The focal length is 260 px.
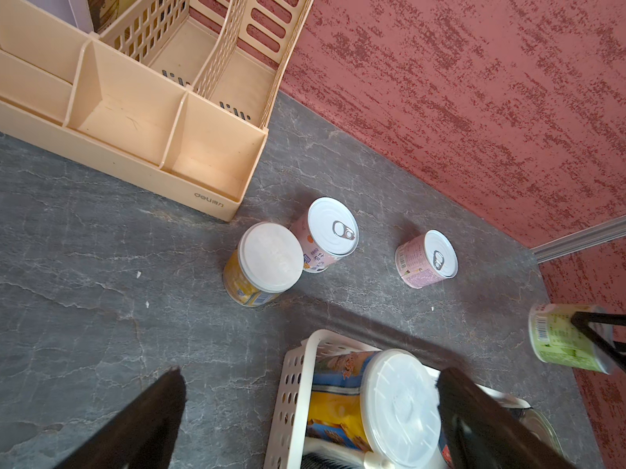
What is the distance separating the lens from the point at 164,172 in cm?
26.0

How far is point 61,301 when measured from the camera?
0.220m

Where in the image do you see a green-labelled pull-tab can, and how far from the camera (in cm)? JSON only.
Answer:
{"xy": [563, 340], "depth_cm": 32.3}

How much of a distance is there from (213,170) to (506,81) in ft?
1.627

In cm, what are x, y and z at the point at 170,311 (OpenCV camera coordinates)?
(-13.9, 7.1, 25.7)

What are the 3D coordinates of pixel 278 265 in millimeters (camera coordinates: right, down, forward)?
(-33, 27, 251)

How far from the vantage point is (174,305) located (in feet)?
0.854

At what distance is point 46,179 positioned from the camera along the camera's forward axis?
0.247m

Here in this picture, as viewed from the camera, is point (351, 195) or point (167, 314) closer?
point (167, 314)

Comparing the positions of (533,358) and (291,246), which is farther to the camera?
(533,358)

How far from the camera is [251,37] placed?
17.30 inches

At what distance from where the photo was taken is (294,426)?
196mm

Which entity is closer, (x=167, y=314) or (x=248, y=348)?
(x=167, y=314)

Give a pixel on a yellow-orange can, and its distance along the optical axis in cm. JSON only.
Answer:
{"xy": [263, 264], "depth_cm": 24.4}

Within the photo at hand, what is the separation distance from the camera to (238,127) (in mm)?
275

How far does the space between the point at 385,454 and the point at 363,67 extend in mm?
500

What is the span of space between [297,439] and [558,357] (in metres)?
0.345

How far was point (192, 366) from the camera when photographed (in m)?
0.248

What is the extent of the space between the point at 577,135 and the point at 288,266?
0.619m
